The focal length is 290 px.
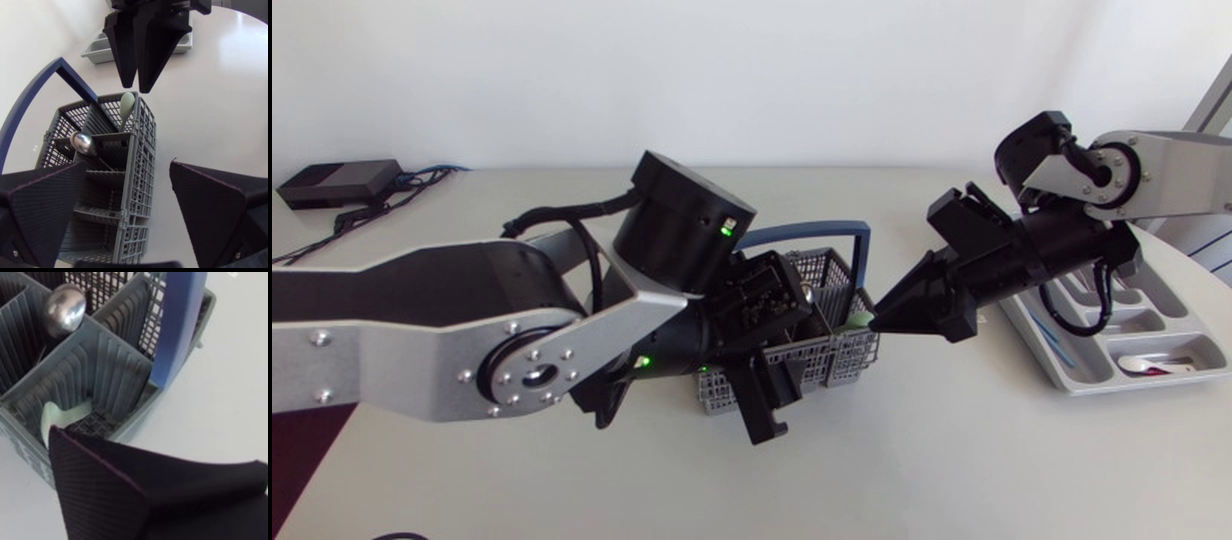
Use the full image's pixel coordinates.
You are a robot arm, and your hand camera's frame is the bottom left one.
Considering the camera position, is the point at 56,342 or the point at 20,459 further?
the point at 20,459

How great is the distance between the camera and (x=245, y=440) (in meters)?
0.286

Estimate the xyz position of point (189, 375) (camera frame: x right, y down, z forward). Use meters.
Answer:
(0.059, -0.029, 0.302)

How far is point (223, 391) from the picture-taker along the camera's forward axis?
0.302m

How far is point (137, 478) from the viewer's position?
0.232 ft

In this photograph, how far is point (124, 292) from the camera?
0.193 meters

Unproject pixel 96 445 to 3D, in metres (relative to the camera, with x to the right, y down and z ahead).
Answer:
(-0.013, 0.014, 0.102)

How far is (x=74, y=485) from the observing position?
10.9 cm

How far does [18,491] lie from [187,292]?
0.212 m

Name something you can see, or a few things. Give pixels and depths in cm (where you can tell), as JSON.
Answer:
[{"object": "spoon", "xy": [64, 307], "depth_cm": 16.3}, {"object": "green utensil", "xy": [49, 415]}]

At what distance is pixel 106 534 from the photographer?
8.2 cm

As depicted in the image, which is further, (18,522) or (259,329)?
(259,329)

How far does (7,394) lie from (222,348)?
0.822 feet

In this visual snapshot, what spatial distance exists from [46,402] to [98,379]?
46 millimetres

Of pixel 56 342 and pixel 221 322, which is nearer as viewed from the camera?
pixel 56 342

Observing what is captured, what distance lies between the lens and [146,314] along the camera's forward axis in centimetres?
23.1

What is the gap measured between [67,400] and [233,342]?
0.220m

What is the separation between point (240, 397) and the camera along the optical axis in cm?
30.2
